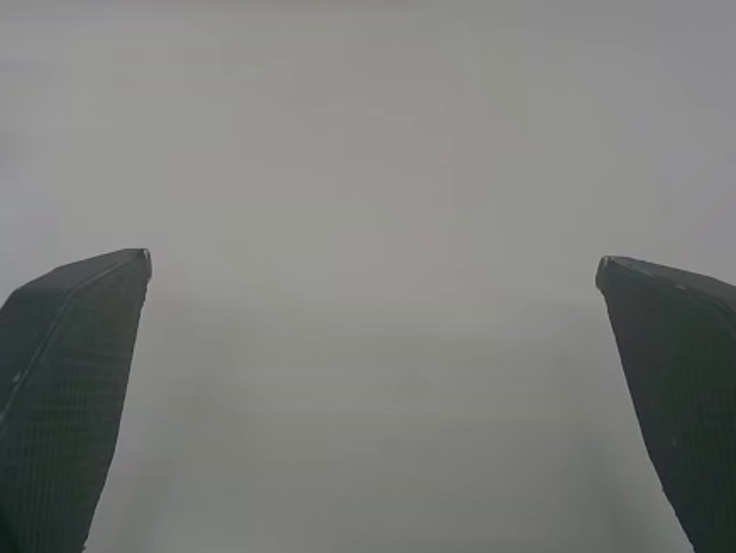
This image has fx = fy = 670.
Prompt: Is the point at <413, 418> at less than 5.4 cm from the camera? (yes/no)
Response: No

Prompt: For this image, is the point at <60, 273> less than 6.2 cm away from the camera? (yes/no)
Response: No

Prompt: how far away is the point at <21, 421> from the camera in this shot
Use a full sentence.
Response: The scene depth at the point at <21, 421> is 6.1 cm.

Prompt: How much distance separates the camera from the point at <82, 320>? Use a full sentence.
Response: The camera is separated from the point at <82, 320> by 7.4 cm.

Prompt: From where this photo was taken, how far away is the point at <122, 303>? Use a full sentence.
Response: Along the camera's viewing axis, the point at <122, 303> is 8.8 cm out.

